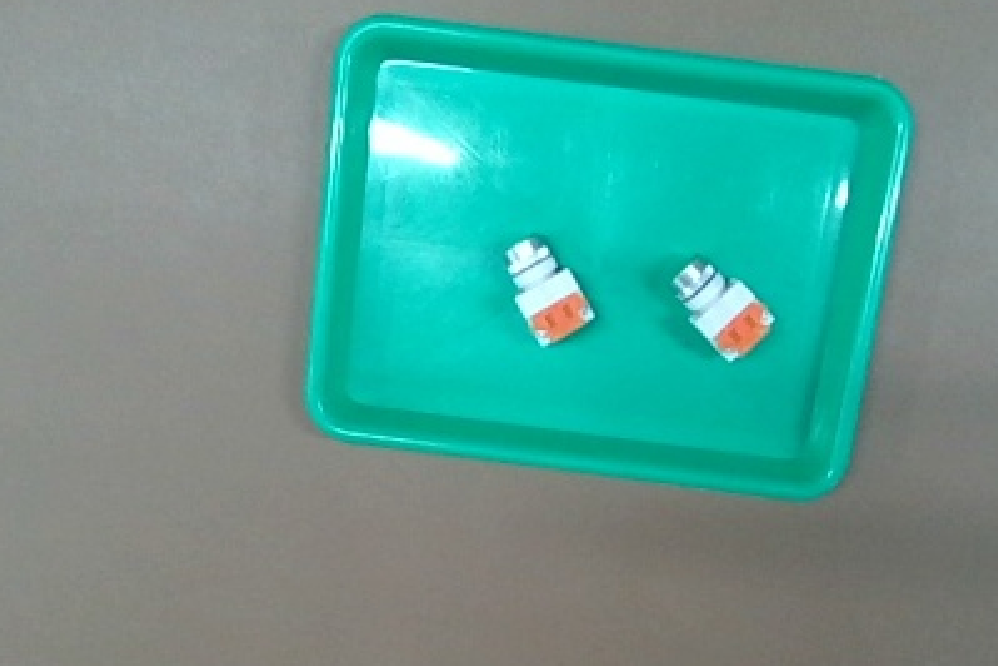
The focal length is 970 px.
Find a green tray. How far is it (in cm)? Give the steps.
Position in the image: (476, 138)
Endpoints: (323, 223), (879, 294)
Size in the image = sqrt((879 - 323)**2 + (294 - 223)**2) = 561 px
Real size ~ 33.6 cm
Depth = focal length * real size / size in the image = 970 * 33.6 / 561 = 58.1 cm
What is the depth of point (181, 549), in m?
0.646
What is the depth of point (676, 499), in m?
0.631
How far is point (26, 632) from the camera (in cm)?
66.0
